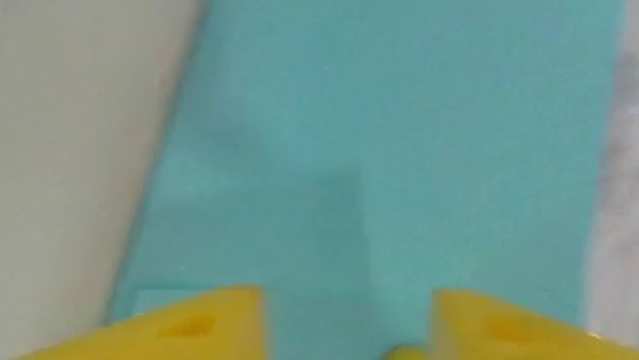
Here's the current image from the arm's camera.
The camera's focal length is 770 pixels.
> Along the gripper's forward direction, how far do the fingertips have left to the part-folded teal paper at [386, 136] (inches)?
2.2
